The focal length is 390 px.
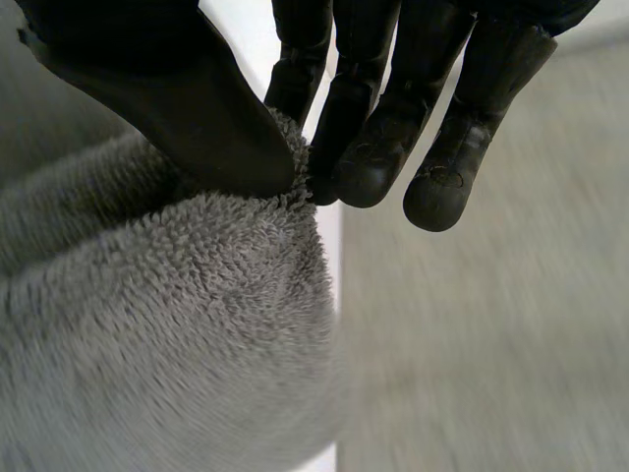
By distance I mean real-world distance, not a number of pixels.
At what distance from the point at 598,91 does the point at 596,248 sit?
298mm

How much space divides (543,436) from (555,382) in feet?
0.230

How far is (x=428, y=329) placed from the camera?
0.601 metres

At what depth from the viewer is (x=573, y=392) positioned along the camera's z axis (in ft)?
1.629

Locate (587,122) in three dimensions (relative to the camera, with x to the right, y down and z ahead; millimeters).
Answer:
(466, -186, 647)

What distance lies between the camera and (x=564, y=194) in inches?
23.95

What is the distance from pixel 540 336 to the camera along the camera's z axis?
0.538 metres

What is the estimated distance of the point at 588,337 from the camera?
515mm

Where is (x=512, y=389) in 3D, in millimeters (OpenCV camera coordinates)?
(275, 215, 524)

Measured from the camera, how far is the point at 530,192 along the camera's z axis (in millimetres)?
632

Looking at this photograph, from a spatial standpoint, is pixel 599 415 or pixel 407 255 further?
pixel 407 255

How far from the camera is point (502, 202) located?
2.105 feet

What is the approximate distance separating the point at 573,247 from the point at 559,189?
4.02 inches

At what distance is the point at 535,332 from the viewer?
54.2cm

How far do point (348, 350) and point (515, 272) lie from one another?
287 mm

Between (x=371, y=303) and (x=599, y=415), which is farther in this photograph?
(x=371, y=303)
